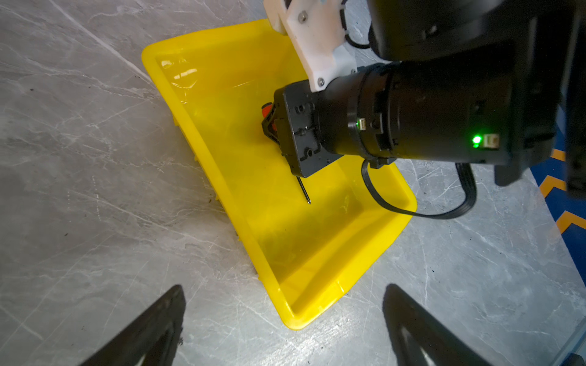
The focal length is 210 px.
From the viewpoint of this photo, pixel (380, 274) is 27.0 cm away.
The range from the camera to pixel (204, 269) is 20.3 cm.
The direct distance between pixel (326, 27) and pixel (509, 81) works out to 11.1 cm.
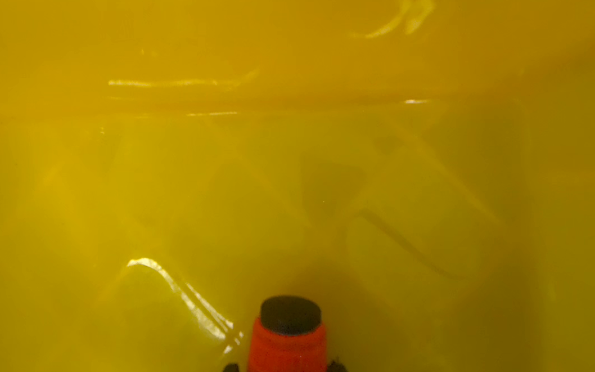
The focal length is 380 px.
From the viewpoint of this photo, pixel (392, 131) is 10.3 cm away.
The range from the camera to pixel (384, 121) is 10.3 cm.
The direct distance between pixel (392, 131) and pixel (452, 353) works out to 5.8 cm.
